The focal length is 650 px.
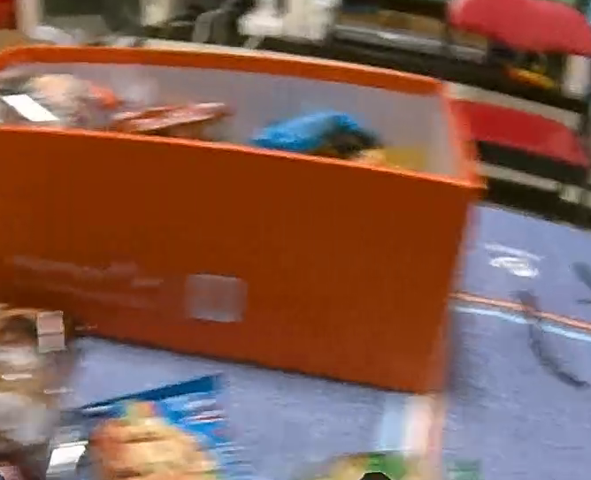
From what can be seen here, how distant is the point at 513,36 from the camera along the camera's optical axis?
122.2 centimetres

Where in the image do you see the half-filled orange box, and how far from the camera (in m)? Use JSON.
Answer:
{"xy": [173, 233], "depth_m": 0.271}

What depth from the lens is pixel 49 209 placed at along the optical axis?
274 millimetres

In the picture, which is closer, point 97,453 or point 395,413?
point 97,453

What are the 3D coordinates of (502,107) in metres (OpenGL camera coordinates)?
(0.428, 0.277, -1.295)

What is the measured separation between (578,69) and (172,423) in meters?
1.465

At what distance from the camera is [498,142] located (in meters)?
1.117

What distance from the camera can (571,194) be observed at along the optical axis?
1.436 m

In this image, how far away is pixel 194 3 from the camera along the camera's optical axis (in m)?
1.698

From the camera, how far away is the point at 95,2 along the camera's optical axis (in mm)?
1771

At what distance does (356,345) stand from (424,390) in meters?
0.040

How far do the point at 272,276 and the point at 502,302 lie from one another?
166 millimetres

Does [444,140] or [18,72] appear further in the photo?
[18,72]

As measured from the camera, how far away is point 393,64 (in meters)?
1.465

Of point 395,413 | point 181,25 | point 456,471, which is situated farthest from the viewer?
point 181,25

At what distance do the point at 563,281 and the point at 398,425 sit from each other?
0.193 m

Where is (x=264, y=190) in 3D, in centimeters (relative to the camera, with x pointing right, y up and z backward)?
(-1.2, 1.9, -25.7)

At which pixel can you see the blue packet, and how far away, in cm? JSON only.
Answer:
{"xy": [164, 470], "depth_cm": 20.7}

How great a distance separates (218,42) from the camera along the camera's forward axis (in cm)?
155.5
